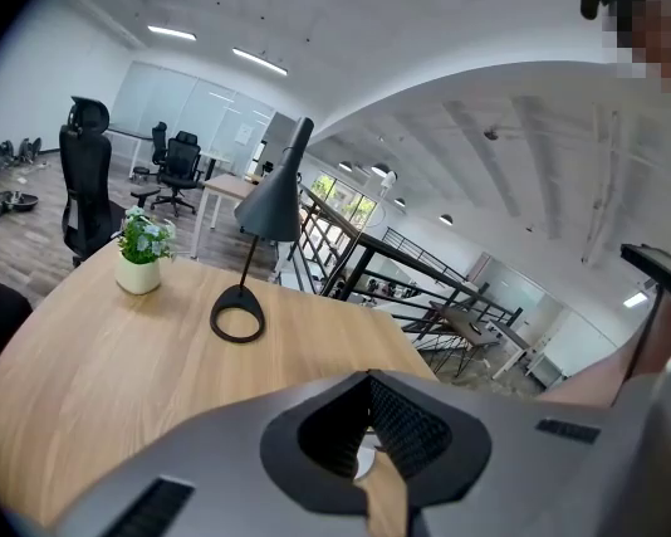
Q: Is point (459, 121) at a shallower depth than point (398, 115)?
A: Yep.
Q: Depth reading at point (494, 426)?
A: 0.04 metres.
Q: does point (508, 234) sit closer to the lens than point (216, 340) does
A: Nope.
